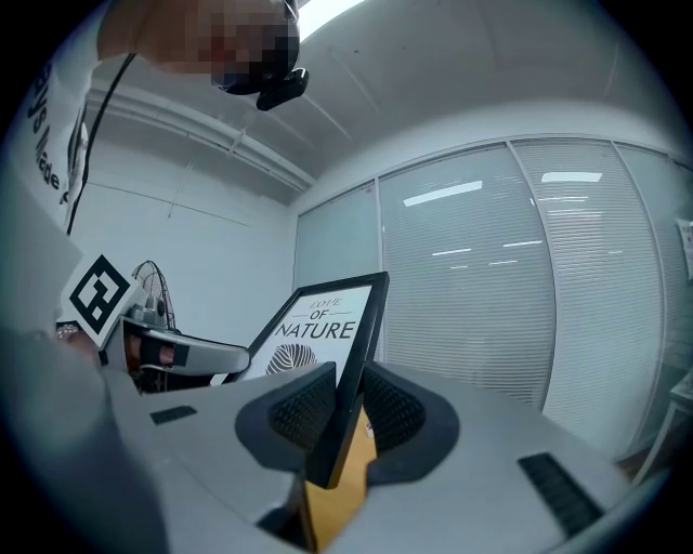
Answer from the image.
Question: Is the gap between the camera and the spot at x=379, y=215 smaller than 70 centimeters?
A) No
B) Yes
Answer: A

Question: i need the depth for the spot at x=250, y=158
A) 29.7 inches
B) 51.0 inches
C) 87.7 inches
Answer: B

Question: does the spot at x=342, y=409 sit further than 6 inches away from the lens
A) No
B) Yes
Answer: A

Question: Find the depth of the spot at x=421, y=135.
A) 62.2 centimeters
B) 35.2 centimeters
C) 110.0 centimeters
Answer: C

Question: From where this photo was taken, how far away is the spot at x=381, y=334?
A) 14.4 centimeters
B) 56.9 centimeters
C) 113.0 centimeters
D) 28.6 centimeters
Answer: C

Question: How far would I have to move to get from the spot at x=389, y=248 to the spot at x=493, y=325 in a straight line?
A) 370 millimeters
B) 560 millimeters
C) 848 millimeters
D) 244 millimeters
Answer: C

